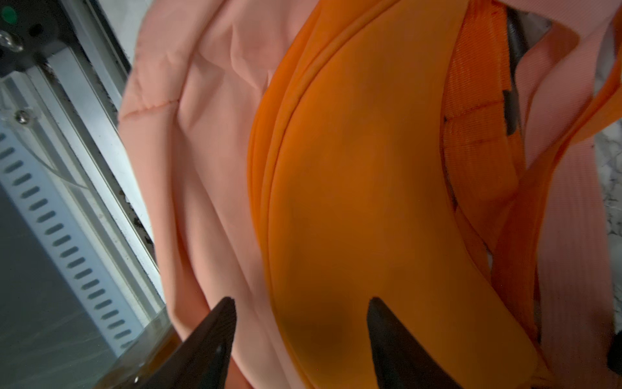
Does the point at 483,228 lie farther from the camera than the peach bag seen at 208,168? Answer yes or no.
Yes

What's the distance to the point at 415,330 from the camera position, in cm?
12.6 cm

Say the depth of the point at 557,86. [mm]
140 mm

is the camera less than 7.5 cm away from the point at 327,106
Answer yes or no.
No

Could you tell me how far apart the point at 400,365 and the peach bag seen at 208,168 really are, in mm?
102 mm

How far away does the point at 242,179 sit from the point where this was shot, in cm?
10.7 cm

